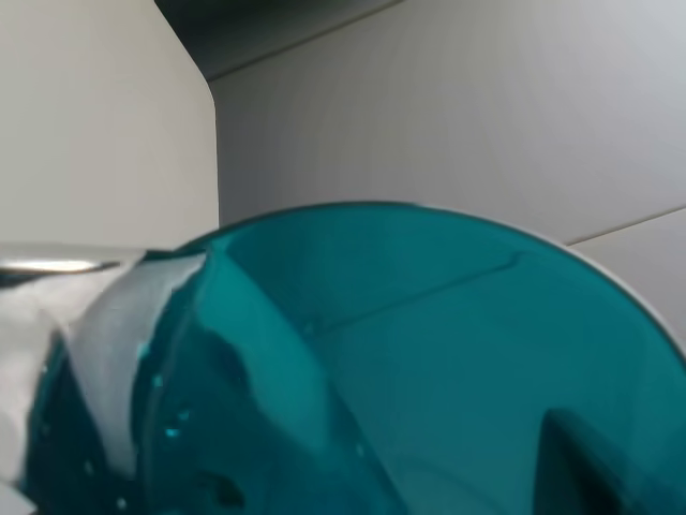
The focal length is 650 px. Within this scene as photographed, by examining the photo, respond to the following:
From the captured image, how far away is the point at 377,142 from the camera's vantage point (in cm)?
59.6

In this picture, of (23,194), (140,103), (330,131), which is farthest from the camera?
(330,131)

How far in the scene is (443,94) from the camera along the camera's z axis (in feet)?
1.930

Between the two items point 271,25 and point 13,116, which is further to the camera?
point 271,25

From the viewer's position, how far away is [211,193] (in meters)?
0.537

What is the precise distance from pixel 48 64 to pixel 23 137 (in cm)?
6.2

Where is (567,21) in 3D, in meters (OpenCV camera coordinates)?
(0.194, -0.208, 0.578)

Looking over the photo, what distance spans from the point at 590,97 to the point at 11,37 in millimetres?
421

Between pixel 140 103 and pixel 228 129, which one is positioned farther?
pixel 228 129

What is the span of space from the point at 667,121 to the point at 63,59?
0.427 metres

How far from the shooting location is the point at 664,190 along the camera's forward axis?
1.577 feet

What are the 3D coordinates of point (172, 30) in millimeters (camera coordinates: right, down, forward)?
(-146, -193, 556)

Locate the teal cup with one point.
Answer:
[408, 365]

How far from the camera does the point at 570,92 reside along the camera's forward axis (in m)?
0.543

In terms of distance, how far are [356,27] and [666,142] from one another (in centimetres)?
31.2

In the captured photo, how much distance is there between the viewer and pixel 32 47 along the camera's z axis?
0.341 m

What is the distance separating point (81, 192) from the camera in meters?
0.351

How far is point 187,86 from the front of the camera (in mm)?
551
